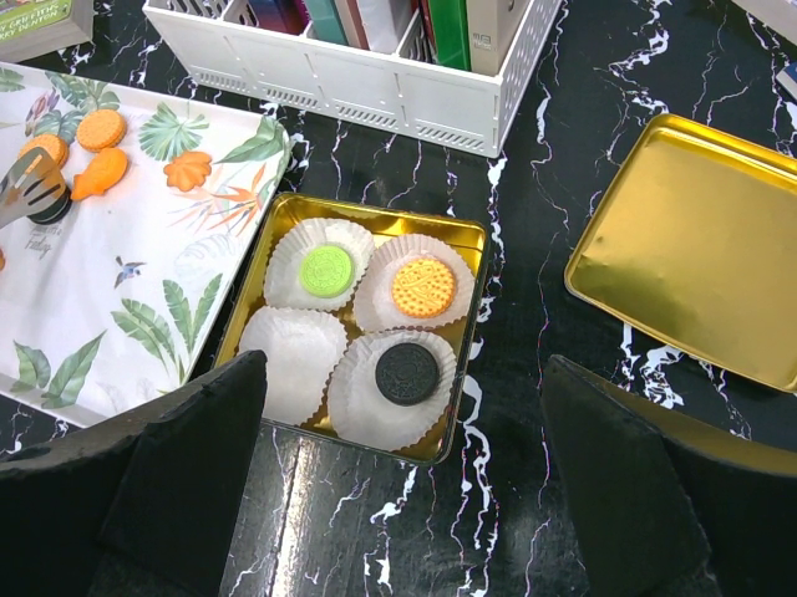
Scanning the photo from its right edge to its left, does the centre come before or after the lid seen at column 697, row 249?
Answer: After.
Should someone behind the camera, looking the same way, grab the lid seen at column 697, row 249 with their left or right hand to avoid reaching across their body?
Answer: Right.
